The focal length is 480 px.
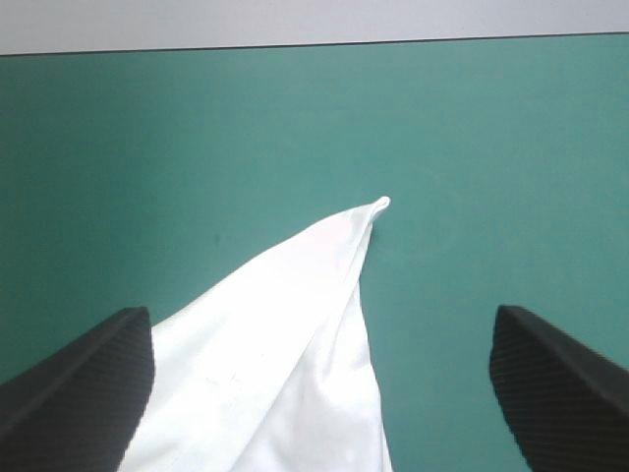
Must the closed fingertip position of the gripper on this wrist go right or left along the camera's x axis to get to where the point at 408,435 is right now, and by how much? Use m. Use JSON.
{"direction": "right", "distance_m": 0.044}

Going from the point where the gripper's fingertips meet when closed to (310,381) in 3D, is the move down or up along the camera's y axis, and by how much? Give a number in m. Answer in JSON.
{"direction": "down", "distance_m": 0.051}

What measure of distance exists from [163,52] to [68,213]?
0.133 meters

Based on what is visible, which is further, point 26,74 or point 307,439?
point 26,74

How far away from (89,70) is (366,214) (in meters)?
0.213

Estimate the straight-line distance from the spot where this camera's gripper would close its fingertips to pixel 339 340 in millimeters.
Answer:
135

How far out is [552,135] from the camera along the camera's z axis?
317mm

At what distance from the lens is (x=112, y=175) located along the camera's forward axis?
0.962ft

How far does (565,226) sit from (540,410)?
215mm

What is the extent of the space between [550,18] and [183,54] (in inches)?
10.79

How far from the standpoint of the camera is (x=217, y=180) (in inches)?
11.58

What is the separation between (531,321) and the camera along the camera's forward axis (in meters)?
0.107

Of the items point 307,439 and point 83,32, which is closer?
point 307,439

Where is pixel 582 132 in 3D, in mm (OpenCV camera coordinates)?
(174, -53, 318)

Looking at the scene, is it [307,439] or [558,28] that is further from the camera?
[558,28]

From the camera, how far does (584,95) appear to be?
13.11 inches

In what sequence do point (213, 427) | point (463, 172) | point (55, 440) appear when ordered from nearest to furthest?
point (55, 440) → point (213, 427) → point (463, 172)

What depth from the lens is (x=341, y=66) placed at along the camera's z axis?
34.0 centimetres

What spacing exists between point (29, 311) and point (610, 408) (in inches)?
10.38

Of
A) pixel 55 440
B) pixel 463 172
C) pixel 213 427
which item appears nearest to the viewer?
pixel 55 440

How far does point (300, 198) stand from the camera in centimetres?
29.0

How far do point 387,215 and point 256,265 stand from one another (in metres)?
0.083

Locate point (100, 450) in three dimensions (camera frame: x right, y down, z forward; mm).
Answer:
(-42, 47, 97)

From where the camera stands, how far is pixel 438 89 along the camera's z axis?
1.092 feet

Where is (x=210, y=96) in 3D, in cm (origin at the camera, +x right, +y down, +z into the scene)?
(-6.8, -7.7, 32.4)

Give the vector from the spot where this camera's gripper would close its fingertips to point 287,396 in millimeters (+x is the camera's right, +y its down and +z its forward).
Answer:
(-14, 58, 116)

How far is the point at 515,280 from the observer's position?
270mm
